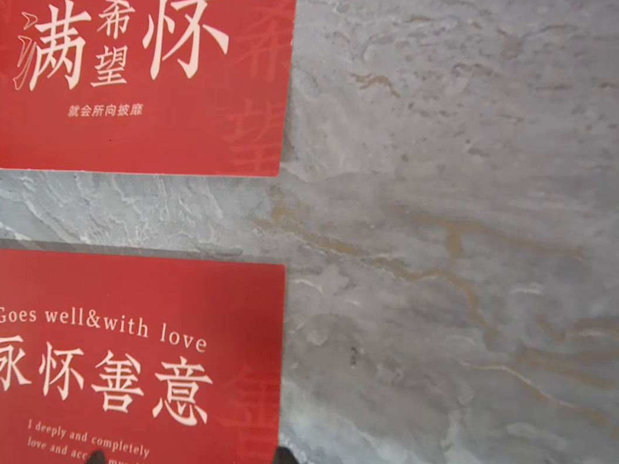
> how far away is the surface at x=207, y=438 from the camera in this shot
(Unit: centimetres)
roughly 12.5 centimetres
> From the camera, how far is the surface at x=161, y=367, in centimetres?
roughly 12.8 centimetres
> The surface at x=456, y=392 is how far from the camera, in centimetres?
roughly 12.6 centimetres
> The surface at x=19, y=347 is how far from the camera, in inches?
roughly 5.1 inches
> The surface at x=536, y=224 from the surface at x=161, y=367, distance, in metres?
roughly 0.119 metres
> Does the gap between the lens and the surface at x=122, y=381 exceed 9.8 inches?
no
